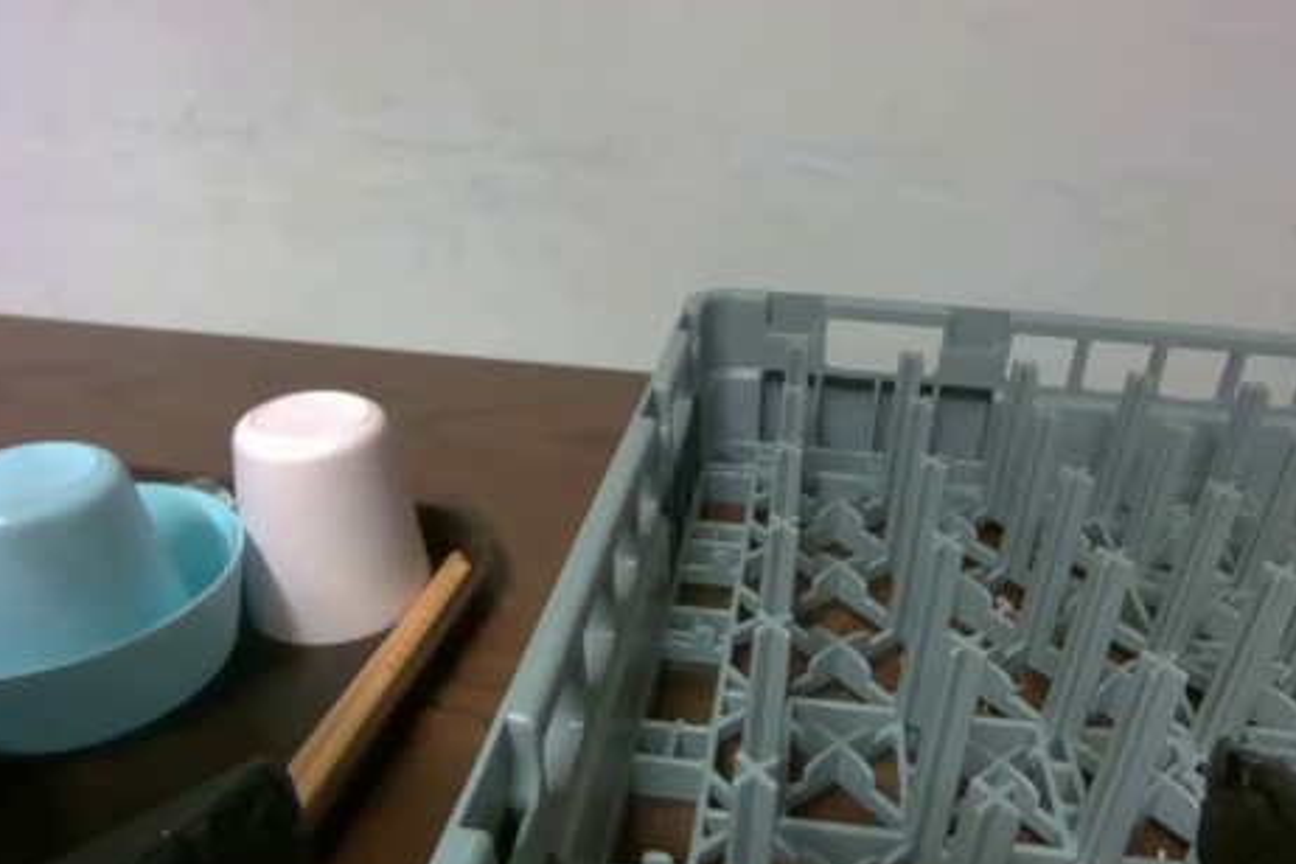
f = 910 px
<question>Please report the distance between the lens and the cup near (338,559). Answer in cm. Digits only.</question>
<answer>34.6</answer>
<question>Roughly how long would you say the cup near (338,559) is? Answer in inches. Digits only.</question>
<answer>3.9</answer>
